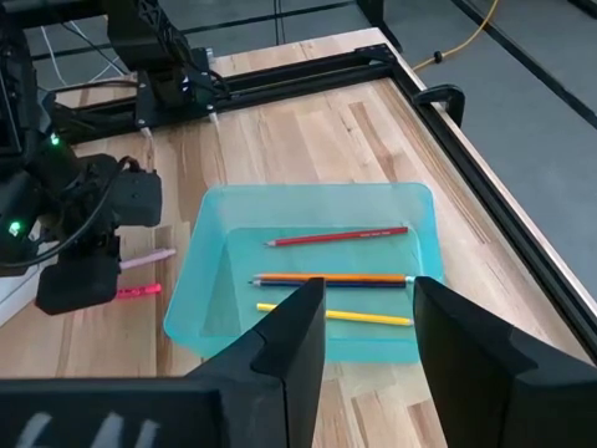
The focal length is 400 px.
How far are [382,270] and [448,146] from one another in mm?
228

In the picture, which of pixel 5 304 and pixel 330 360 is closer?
pixel 330 360

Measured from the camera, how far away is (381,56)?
0.71m

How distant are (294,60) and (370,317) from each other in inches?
21.23

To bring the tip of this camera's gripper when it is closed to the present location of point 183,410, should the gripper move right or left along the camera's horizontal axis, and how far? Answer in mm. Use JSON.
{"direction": "left", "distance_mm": 31}

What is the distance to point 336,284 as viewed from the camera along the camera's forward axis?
0.45 meters

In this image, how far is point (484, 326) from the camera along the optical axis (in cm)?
7.3

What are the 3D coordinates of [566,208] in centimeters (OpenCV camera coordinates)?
(107.3, -6.3, 151.6)

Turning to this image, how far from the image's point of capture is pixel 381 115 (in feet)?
2.09

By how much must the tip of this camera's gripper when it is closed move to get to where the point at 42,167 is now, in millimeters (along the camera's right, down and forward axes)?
(-200, -59, 193)

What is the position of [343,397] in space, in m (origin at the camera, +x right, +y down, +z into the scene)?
(0.043, 0.162, 0.373)

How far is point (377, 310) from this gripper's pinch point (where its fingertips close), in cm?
33.1

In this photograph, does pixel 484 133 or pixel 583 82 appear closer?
pixel 484 133

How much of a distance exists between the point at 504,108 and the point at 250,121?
1740 mm

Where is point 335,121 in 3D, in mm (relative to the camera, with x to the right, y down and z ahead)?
(60, -162, 638)

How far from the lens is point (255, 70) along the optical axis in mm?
742

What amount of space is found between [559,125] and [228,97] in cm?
179.7

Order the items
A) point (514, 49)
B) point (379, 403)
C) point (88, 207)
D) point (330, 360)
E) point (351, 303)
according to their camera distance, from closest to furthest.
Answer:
point (88, 207) → point (379, 403) → point (330, 360) → point (351, 303) → point (514, 49)

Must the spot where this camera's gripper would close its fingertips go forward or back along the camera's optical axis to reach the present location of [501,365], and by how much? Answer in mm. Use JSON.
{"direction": "back", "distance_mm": 48}

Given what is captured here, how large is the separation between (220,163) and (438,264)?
0.35m

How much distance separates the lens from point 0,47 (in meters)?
0.27

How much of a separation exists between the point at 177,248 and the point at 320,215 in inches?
7.08

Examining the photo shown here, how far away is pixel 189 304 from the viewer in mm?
413

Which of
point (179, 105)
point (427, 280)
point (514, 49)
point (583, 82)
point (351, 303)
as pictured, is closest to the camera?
point (427, 280)

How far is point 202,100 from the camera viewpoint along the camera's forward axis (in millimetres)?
665

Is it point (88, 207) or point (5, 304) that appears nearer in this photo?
point (88, 207)

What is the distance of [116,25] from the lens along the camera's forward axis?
0.54m
